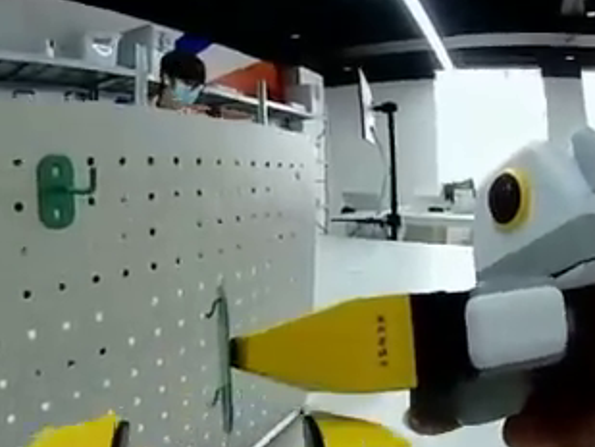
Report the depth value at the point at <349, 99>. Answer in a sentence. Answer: The depth of the point at <349, 99> is 5.31 m.
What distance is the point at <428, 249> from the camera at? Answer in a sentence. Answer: The camera sees the point at <428, 249> at a depth of 1.79 m.
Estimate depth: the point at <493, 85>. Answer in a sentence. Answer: From the look of it, the point at <493, 85> is 5.01 m from the camera.
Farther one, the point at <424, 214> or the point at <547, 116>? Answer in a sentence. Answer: Checking the point at <424, 214> against the point at <547, 116>, the farther from the camera turns out to be the point at <547, 116>.
